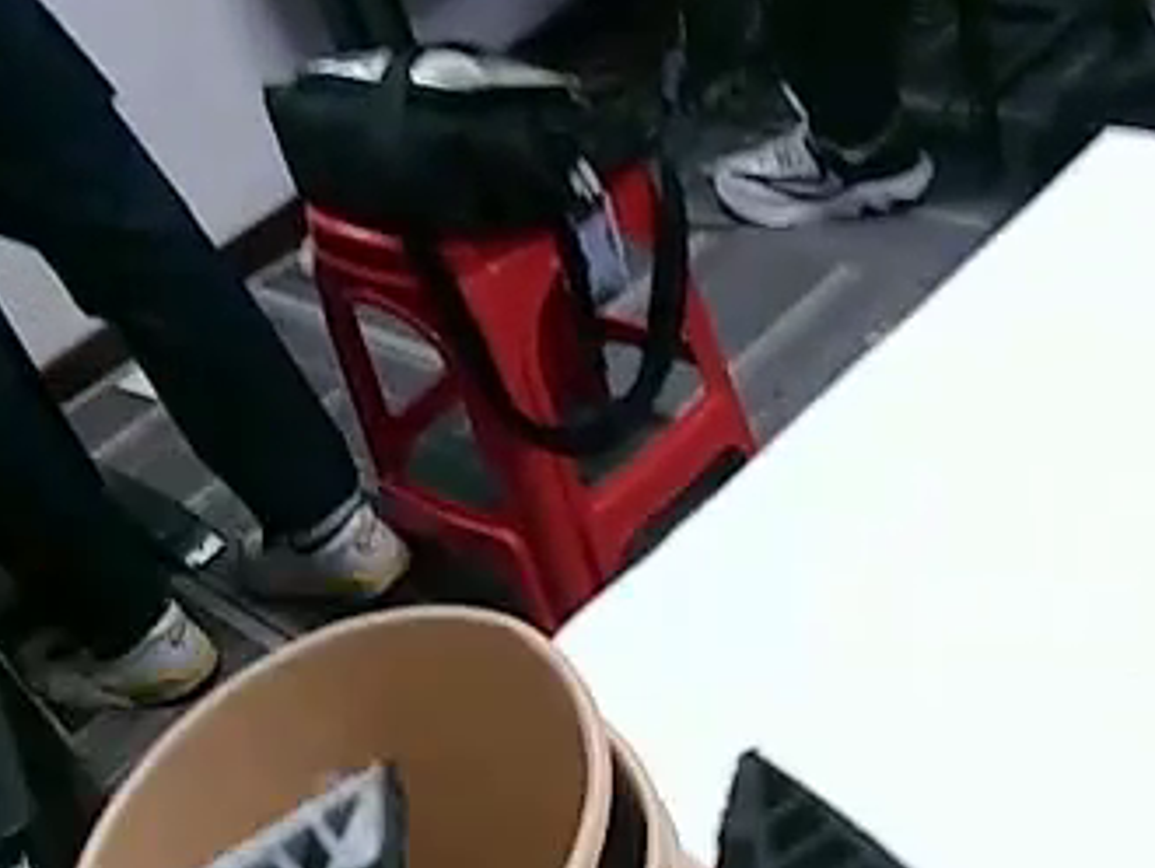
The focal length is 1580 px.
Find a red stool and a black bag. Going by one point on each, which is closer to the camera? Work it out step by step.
Red stool: at (568, 530), depth ≈ 158.2 cm
Black bag: at (428, 145), depth ≈ 138.2 cm
Comparison: 138.2 < 158.2
Answer: black bag
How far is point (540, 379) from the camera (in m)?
1.515
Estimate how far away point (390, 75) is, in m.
1.421
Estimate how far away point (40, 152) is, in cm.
129.3
